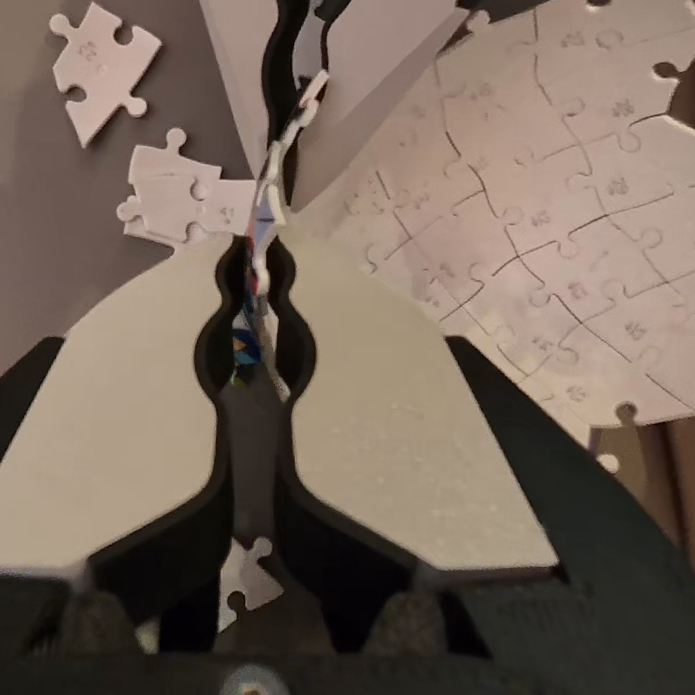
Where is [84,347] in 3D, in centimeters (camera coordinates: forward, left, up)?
(8.7, 4.1, 0.1)

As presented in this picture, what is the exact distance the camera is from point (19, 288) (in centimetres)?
15.8

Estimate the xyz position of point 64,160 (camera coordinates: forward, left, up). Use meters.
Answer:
(0.161, 0.083, 0.056)

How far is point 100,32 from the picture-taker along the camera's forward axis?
16.0 cm

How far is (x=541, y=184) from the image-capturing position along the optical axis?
17.7cm

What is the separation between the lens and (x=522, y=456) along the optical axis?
0.265ft

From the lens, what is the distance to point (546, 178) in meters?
0.176

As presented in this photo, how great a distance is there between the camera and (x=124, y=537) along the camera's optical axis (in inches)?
2.56

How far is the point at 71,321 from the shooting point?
0.539 feet

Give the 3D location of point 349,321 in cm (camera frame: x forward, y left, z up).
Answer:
(9.9, 0.1, 0.5)

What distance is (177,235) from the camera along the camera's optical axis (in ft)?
0.561

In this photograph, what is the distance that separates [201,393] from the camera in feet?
0.272
